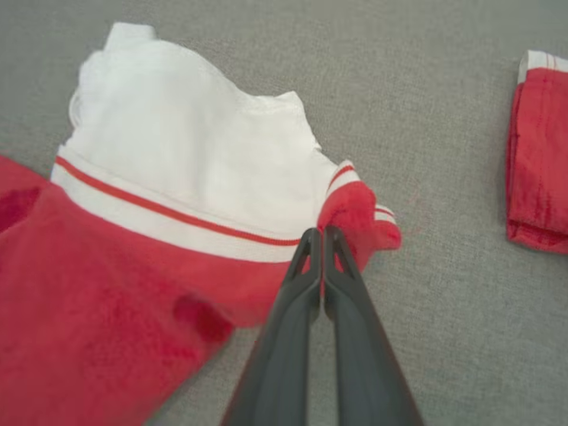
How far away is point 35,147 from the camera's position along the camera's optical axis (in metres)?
0.198

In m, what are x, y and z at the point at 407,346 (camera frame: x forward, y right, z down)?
(0.153, 0.068, 0.073)

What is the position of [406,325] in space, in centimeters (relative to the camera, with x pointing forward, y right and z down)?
(15.5, 6.7, 6.2)

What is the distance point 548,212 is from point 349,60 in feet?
0.513

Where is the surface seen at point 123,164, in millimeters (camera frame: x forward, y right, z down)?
(168, -88, -27)

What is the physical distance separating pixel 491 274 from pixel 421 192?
0.203 feet

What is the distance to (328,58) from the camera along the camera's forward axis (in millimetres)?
204

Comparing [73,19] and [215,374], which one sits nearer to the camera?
[215,374]

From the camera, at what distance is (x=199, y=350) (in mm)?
150

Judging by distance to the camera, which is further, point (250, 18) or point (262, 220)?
point (250, 18)

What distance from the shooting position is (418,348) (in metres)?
0.152

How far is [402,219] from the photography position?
0.552 feet

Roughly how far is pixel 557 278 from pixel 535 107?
0.107 meters

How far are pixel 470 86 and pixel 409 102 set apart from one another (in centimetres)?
5.0

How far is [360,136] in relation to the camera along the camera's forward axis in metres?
0.184

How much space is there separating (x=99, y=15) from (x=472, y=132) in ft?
0.939

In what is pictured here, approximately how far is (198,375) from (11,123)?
0.682 ft

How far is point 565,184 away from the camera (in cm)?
13.7

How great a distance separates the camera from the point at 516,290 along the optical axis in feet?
0.507

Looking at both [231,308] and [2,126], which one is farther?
[2,126]

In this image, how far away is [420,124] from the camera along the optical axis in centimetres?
18.5
